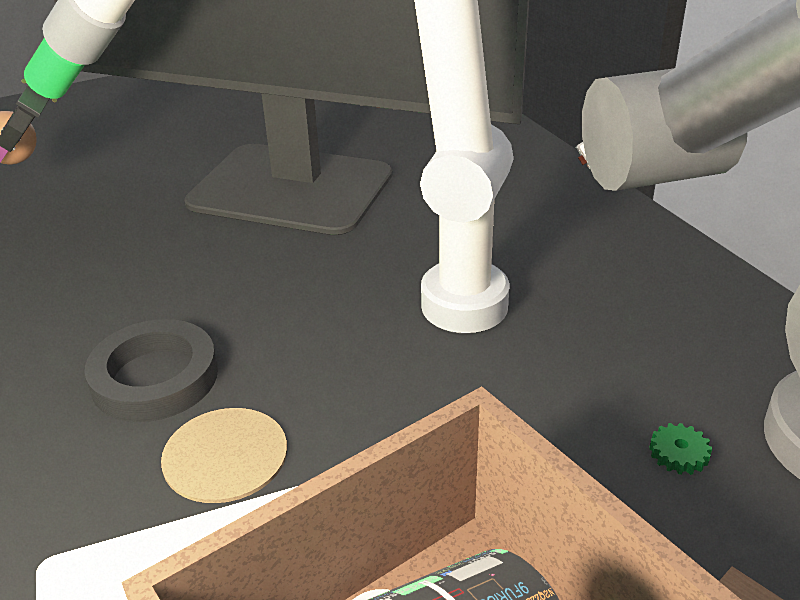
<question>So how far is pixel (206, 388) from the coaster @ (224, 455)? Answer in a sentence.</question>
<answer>The direct distance between pixel (206, 388) and the coaster @ (224, 455) works out to 0.084 m.</answer>
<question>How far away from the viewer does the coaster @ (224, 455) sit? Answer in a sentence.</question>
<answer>Looking through the camera, the coaster @ (224, 455) is about 0.714 m away.</answer>
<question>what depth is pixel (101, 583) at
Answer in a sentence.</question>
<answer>Pixel (101, 583) lies at roughly 0.621 m from the camera.</answer>
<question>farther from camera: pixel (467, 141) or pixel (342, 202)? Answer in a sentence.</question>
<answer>Of pixel (467, 141) and pixel (342, 202), the one farther from the camera is pixel (342, 202).</answer>
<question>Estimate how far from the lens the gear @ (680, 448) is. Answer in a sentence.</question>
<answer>From the lens, the gear @ (680, 448) is about 0.698 m away.</answer>
